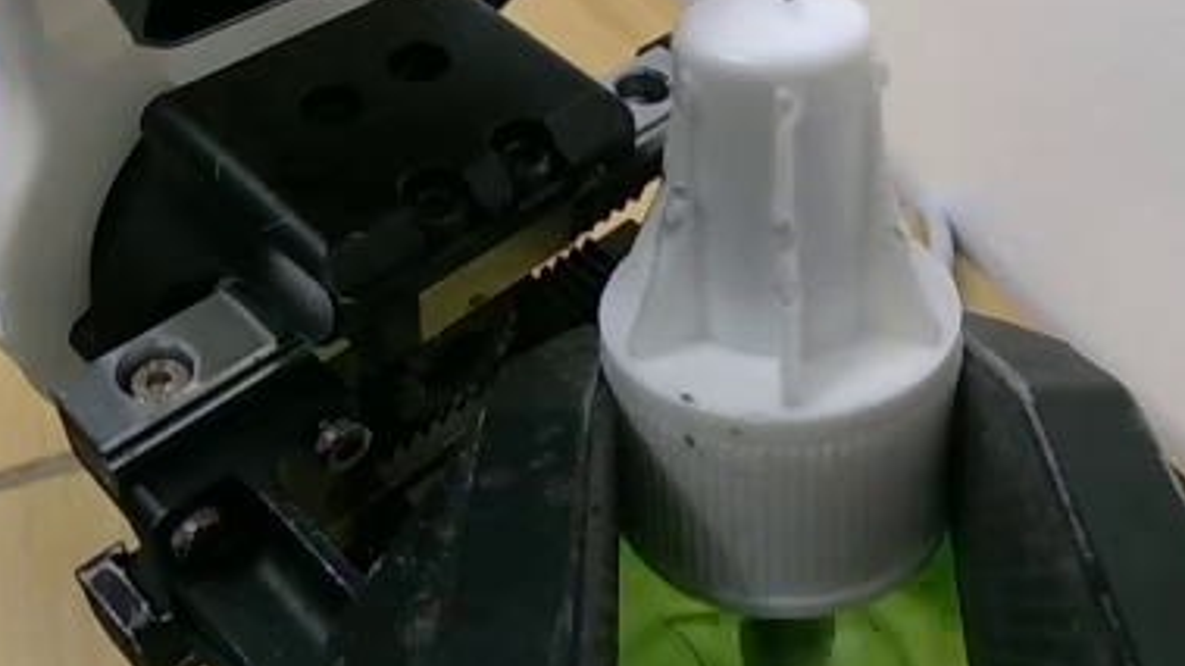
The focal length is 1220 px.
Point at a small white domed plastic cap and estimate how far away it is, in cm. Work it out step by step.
Location: (776, 323)
Endpoints: (601, 301), (958, 301)
Apparent size = 958 - 601 = 357 px
Actual size ~ 2.5 cm
Distance = focal length * actual size / apparent size = 1220 * 2.5 / 357 = 8.5 cm
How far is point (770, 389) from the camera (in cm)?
8.0
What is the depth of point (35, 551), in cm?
32.1
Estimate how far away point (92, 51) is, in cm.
11.1
